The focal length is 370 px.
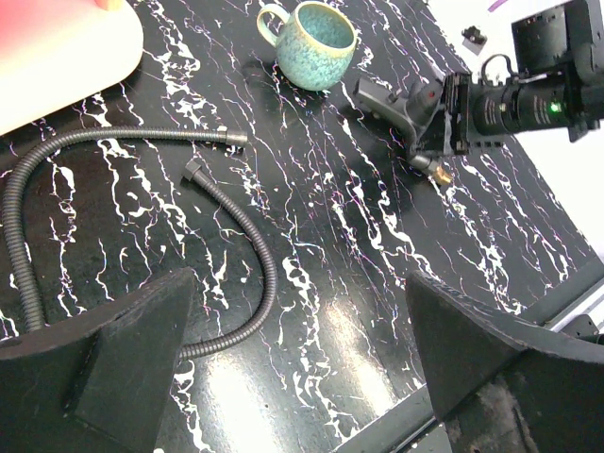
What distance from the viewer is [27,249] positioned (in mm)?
337

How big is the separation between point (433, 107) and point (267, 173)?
0.806 ft

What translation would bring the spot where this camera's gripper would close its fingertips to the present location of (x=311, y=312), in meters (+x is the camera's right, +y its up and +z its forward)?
(0.012, -0.075, 0.269)

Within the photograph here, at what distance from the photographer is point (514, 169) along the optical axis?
2.226ft

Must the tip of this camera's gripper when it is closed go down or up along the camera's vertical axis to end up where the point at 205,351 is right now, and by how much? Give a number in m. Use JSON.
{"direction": "down", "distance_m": 0.097}

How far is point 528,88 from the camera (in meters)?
0.393

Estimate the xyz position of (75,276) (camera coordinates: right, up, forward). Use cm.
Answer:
(-21.4, -4.4, 34.3)

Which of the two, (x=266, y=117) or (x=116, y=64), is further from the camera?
(x=266, y=117)

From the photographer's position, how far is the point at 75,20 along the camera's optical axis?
16.43 inches

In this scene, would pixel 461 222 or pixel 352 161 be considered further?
pixel 461 222

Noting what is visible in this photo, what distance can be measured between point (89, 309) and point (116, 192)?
12.4 cm

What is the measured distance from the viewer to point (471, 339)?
9.4cm

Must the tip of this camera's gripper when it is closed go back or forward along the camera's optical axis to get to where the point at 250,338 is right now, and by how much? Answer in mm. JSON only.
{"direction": "forward", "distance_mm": 232}

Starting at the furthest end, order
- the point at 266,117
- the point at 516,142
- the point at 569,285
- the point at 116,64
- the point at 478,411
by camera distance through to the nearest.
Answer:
the point at 516,142 → the point at 569,285 → the point at 266,117 → the point at 116,64 → the point at 478,411

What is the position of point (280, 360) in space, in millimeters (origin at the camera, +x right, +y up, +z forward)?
(-24, -136, 384)

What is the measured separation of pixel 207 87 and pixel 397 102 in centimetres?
28.0

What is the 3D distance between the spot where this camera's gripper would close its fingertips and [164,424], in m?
0.262

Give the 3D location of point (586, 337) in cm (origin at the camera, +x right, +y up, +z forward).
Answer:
(42.0, -15.9, 53.9)

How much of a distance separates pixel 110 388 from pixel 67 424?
1.5cm

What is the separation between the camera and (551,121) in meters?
0.383

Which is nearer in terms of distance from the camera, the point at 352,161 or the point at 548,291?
the point at 352,161

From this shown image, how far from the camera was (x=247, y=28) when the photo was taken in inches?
22.09

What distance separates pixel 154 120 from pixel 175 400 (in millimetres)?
312

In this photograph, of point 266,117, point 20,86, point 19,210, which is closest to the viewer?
point 19,210

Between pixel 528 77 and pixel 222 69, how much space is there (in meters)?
0.380

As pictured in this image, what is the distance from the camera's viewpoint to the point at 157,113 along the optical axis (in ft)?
1.455

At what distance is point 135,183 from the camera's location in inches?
15.73
